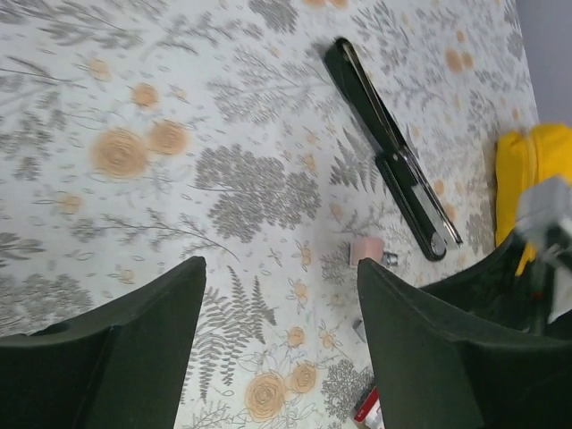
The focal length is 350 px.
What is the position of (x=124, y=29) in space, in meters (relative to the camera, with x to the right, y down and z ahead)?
(-0.135, -0.156, 0.283)

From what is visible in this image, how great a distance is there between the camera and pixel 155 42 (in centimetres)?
29.5

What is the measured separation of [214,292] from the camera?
0.295m

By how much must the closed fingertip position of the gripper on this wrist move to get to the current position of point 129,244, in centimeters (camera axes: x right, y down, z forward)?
(-11.8, 0.1, 11.7)

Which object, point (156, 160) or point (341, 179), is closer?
point (156, 160)

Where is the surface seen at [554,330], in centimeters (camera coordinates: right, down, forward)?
(16.0, 6.7, 20.6)

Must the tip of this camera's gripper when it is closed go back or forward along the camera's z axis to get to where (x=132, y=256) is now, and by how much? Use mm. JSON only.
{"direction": "forward", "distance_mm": 117}

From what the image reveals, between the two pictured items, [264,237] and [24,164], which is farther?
[264,237]

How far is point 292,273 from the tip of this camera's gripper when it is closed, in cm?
19.0

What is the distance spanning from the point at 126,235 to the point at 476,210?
18.46 inches

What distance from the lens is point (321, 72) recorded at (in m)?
0.386

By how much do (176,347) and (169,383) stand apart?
11 mm

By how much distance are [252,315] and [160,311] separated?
221 mm

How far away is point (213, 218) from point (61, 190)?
0.114 m

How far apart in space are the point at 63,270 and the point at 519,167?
56.1cm

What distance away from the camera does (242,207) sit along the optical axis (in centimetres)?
31.8

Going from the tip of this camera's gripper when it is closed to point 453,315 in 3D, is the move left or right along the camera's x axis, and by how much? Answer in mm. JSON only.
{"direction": "right", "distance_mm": 44}

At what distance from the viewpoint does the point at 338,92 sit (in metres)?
0.396

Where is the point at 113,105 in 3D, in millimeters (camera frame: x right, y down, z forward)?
(-138, -90, 272)

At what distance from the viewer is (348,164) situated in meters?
0.390

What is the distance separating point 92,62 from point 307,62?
8.30 inches

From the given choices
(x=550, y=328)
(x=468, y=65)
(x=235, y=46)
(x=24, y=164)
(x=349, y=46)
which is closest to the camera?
(x=550, y=328)

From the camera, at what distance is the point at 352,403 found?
354mm

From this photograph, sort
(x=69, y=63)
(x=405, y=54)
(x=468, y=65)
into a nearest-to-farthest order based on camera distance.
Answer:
(x=69, y=63) → (x=405, y=54) → (x=468, y=65)

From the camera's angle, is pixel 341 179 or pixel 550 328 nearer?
pixel 550 328

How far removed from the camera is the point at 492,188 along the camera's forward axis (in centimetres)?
53.7

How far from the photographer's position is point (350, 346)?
0.362 metres
